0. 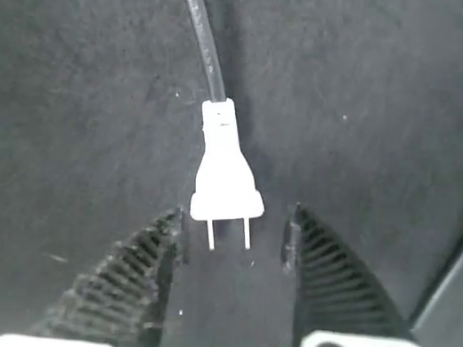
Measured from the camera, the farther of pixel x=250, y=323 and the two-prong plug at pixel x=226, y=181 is pixel x=250, y=323.
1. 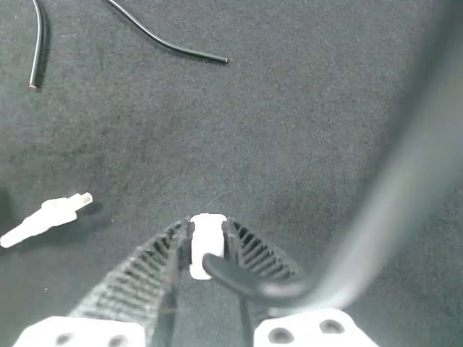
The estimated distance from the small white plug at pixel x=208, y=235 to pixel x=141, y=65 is 13.7cm.
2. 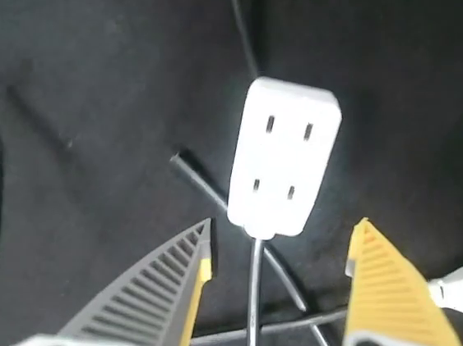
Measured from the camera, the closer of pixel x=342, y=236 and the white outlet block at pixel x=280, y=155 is the white outlet block at pixel x=280, y=155.
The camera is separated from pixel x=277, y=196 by 12.6cm.
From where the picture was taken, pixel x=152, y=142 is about 14.8cm away.
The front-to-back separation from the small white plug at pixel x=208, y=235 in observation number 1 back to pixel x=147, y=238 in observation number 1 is 7.2cm.
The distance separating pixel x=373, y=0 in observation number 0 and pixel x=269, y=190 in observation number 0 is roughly 6.7cm.
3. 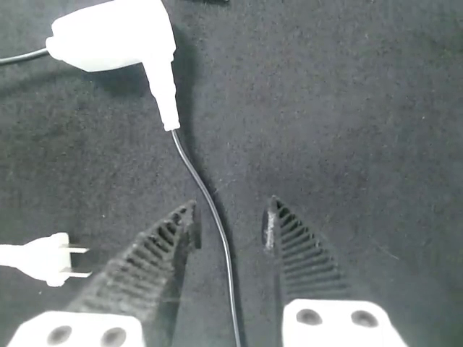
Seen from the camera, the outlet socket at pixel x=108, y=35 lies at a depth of 14.5cm.
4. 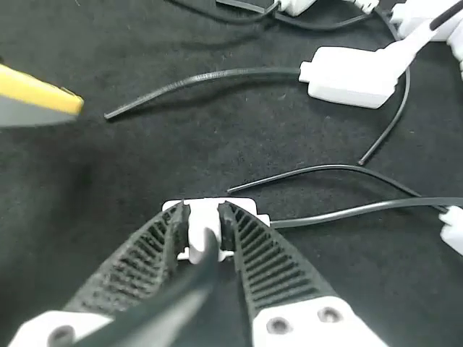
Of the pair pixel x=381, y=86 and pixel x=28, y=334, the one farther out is pixel x=381, y=86.
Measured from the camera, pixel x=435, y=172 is 20.1cm away.
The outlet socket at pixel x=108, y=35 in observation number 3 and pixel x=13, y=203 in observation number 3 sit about 9.8cm from each other.
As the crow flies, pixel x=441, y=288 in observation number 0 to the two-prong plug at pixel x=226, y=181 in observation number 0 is 9.3cm.
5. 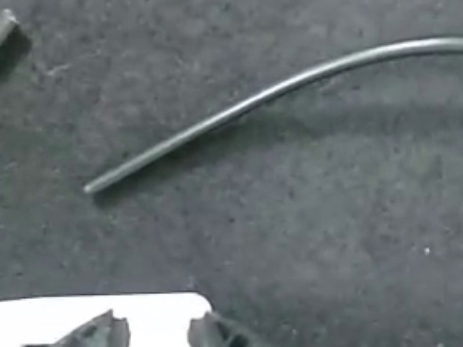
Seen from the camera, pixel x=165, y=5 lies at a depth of 15.2cm.
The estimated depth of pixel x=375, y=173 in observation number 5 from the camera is 14.3cm.
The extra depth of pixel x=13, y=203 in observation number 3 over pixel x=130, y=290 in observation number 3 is 8.3cm.
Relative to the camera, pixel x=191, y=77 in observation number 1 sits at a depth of 21.0cm.
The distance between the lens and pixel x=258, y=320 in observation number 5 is 14.2cm.
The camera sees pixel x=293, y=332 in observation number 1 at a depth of 7.3cm.
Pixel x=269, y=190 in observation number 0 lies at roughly 14.2cm from the camera.
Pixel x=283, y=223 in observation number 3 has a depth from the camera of 11.3cm.
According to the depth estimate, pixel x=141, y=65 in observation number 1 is 21.1cm from the camera.
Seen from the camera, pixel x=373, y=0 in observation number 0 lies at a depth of 11.8cm.
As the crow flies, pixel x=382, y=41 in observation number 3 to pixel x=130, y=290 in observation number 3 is 16.3cm.
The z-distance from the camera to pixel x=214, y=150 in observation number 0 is 12.9cm.
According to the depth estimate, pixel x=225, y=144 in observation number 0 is 12.8cm from the camera.
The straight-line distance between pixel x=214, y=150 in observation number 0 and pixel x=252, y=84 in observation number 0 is 2.4cm.
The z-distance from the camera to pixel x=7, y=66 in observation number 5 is 15.3cm.
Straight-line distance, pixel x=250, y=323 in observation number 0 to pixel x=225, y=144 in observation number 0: 7.8cm.
